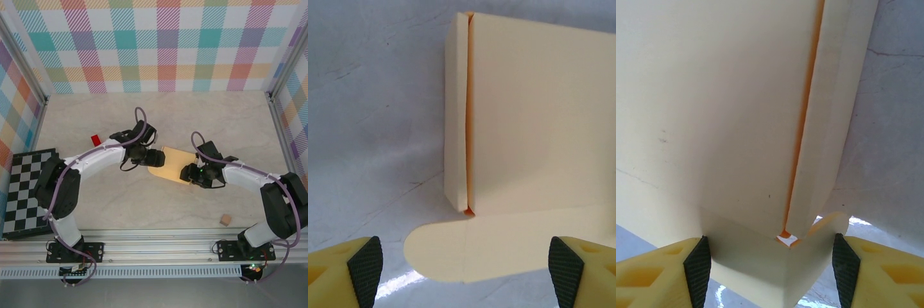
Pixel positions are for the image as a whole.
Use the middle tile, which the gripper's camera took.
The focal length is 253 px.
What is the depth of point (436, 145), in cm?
16.6
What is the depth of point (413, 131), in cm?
16.1
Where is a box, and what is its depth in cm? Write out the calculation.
Pixel: (557, 122)
Edges: (528, 270), (565, 27)
Size in the image = √((565 − 528)² + (270 − 27)²) = 246 px
Physical size ≈ 14.9 cm
Depth = focal length × physical size ÷ size in the image = 253 × 14.9 ÷ 246 = 15.3 cm
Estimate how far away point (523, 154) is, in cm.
13.7
